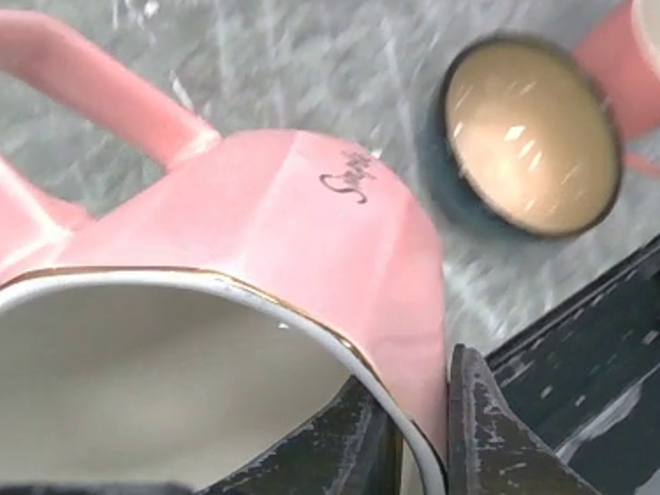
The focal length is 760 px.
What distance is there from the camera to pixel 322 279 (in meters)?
0.11

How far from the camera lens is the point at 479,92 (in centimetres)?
44.5

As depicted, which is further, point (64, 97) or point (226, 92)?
point (226, 92)

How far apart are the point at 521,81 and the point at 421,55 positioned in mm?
73

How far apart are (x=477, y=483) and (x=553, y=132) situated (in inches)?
16.10

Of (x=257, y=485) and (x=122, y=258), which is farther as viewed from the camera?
(x=122, y=258)

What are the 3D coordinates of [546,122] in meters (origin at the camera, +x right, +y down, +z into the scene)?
(0.133, -0.077, 0.456)

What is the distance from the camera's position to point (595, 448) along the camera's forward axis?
0.44m

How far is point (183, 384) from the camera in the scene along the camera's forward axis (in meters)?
0.16

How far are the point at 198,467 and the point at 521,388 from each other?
0.31m

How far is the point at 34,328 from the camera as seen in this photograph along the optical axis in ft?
0.43

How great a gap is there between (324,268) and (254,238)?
0.037 ft

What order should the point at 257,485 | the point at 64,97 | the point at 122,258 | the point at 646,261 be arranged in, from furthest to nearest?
the point at 646,261
the point at 64,97
the point at 122,258
the point at 257,485

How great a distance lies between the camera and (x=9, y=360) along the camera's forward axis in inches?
5.14

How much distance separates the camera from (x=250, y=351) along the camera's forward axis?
0.16 m

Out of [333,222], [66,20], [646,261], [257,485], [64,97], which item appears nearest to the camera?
[257,485]

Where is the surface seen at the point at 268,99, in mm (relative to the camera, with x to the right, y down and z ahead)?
(-32, -82, 437)

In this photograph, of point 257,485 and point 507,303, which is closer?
point 257,485

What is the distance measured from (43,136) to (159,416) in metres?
0.26

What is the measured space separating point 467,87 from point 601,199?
10.1 cm

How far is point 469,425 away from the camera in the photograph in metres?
0.10

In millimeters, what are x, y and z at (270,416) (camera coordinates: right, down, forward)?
(-12, 36, 165)

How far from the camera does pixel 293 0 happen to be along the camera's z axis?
46.3 cm
